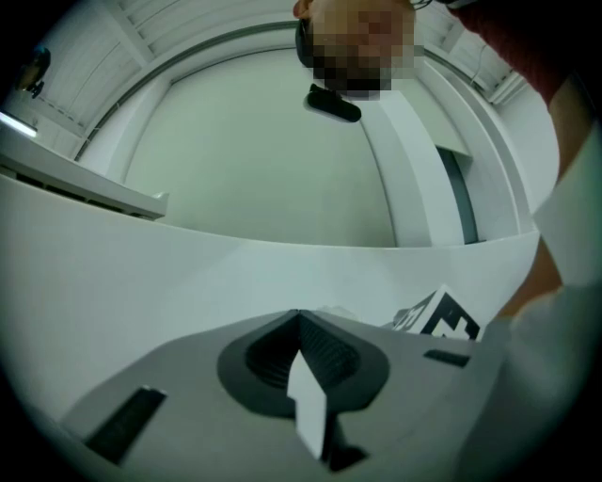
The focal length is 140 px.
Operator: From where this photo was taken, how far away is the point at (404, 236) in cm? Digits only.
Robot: 50.4
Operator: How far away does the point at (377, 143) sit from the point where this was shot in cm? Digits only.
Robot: 54.3
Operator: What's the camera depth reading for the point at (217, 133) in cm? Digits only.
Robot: 54.8
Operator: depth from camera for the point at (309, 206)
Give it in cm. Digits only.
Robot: 51.9
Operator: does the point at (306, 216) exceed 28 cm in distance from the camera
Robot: Yes.
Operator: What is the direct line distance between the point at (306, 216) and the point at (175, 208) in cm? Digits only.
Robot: 56.7
